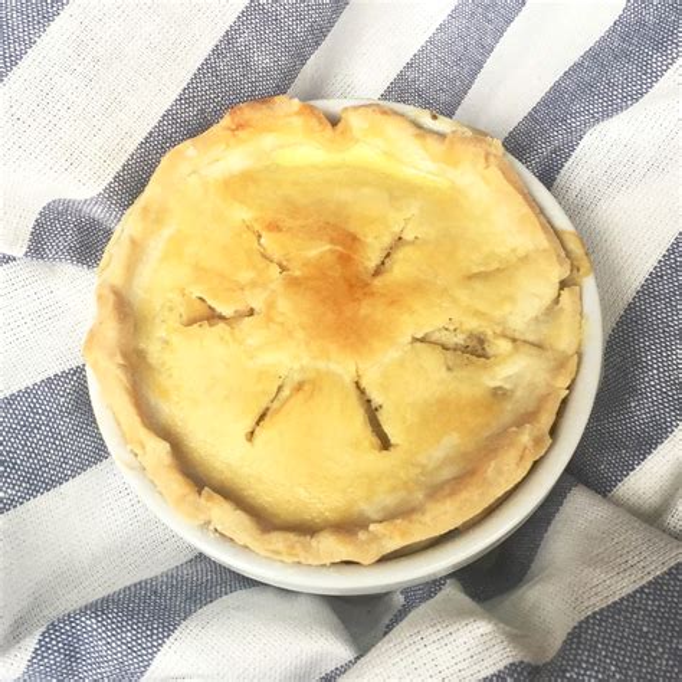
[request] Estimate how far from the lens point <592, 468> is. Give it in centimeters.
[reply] 39.4 centimeters
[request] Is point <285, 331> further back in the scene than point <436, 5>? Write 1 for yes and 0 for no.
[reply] 0
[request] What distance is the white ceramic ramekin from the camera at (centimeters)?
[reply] 36.3 centimeters
